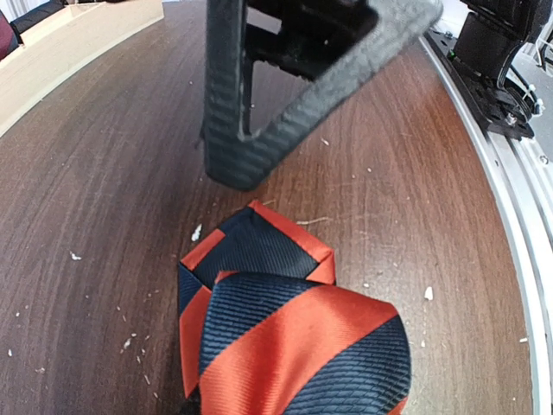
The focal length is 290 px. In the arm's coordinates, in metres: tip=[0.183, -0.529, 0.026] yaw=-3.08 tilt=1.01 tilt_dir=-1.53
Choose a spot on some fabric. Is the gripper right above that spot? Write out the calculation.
Fabric: at (277, 341)
Going straight down, the gripper lands at: (287, 367)
Gap right in the image ~ -0.003 m
Gap up in the image ~ 0.004 m
Image right, in the arm's axes = (cos(yaw), sin(yaw)) = (cos(-3.08), sin(-3.08)) = (-0.998, -0.062)
Image up, in the arm's axes = (-sin(yaw), cos(yaw)) = (0.062, -0.998)
Move = gap right * image right + gap up * image up = -0.003 * (-0.998, -0.062) + 0.004 * (0.062, -0.998) = (0.003, -0.004) m
New position = tip + move = (0.183, -0.529) + (0.003, -0.004) = (0.186, -0.533) m
Length of the move = sqrt(0.003**2 + (-0.004)**2) = 0.005 m
Lined up (within 0.02 m)? 0.005 < 0.02, so yes
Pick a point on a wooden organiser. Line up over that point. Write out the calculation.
Wooden organiser: at (75, 35)
Going straight down, the gripper lands at: (287, 367)
Gap right in the image ~ -0.207 m
Gap up in the image ~ 0.246 m
Image right, in the arm's axes = (cos(yaw), sin(yaw)) = (cos(-3.08), sin(-3.08)) = (-0.998, -0.062)
Image up, in the arm's axes = (-sin(yaw), cos(yaw)) = (0.062, -0.998)
Move = gap right * image right + gap up * image up = -0.207 * (-0.998, -0.062) + 0.246 * (0.062, -0.998) = (0.222, -0.233) m
New position = tip + move = (0.183, -0.529) + (0.222, -0.233) = (0.405, -0.762) m
Length of the move = sqrt(0.222**2 + (-0.233)**2) = 0.322 m
Lined up before moving (within 0.02 m)? 0.322 >= 0.02, so no
